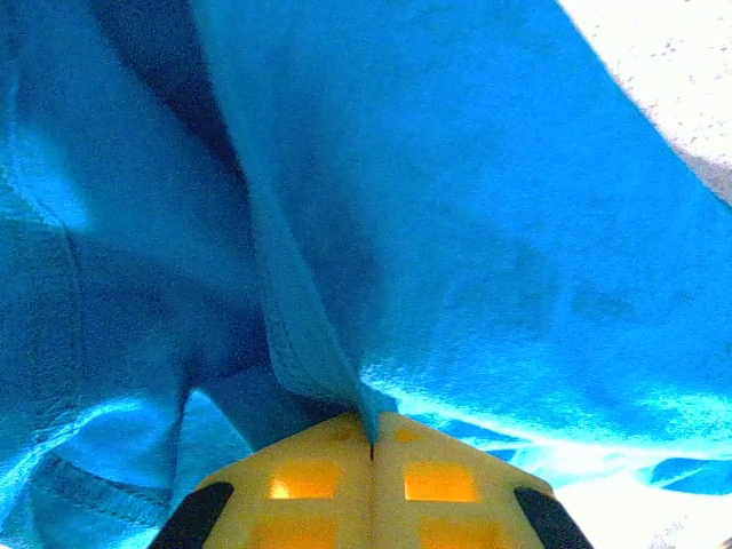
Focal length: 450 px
<question>Please tell me the depth of the spot at (347, 416) as seen from the camera. Measure in inches.</question>
<answer>about 3.4 inches</answer>
<question>I'd like the distance from the camera to the spot at (278, 307). Measure in inches.</question>
<answer>about 4.2 inches</answer>
<question>How far is the spot at (120, 484) from me, looking through this camera (inches)?</question>
<answer>about 4.6 inches</answer>
